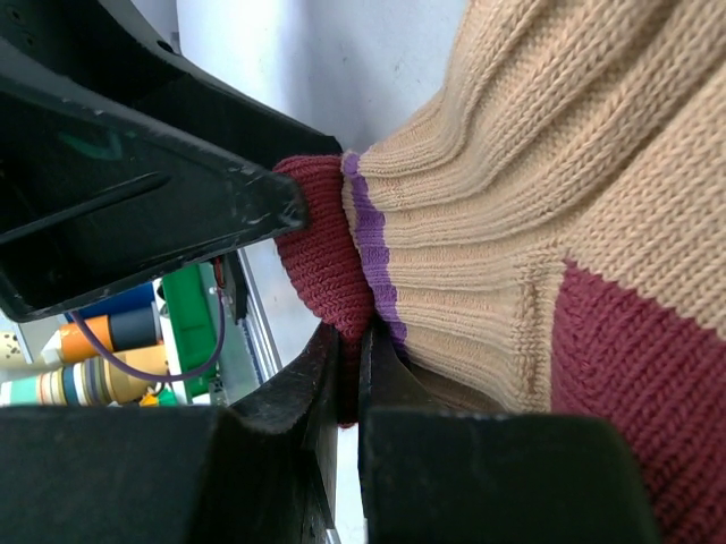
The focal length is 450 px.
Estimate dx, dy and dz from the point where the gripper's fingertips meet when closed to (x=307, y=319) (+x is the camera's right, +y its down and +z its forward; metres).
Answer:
(-0.030, 0.008, 0.093)

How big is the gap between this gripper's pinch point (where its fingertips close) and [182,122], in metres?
0.097

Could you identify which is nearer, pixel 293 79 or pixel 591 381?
pixel 591 381

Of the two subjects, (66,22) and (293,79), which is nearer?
(66,22)

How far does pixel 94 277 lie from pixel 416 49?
0.110 meters

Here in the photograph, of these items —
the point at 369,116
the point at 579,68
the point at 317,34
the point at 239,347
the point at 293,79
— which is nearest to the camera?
the point at 579,68

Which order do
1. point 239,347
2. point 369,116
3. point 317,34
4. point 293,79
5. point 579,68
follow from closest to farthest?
point 579,68, point 369,116, point 317,34, point 293,79, point 239,347

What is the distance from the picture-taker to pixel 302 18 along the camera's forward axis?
17.2 centimetres

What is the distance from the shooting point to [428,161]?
0.321 ft

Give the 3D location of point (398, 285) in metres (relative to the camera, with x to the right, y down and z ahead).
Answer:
(0.007, 0.004, 0.120)

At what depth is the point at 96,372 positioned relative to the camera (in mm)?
2551

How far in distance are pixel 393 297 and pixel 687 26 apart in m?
0.085

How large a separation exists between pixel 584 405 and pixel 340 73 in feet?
0.418

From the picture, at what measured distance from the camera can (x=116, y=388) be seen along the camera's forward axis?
2.593 metres

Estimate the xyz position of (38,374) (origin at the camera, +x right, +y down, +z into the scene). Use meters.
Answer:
(-1.755, 0.550, 2.313)

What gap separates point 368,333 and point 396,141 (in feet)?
0.171

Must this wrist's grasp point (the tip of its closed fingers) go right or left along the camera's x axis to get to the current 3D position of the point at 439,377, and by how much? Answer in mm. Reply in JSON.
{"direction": "right", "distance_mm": 23}

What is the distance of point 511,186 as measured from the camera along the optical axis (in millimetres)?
78

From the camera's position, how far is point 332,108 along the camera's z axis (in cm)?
16.2

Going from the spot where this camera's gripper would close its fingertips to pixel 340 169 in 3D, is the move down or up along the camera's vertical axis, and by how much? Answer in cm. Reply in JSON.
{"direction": "up", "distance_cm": 4.8}

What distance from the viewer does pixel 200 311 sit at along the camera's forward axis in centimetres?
77.4

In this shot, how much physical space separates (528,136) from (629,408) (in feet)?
0.141

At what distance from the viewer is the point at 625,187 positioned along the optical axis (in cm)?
6.1

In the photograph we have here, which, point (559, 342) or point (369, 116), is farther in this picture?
point (369, 116)

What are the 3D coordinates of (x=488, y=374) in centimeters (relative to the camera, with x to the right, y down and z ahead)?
(2.5, 2.3, 9.6)

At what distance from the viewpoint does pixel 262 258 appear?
0.325 meters
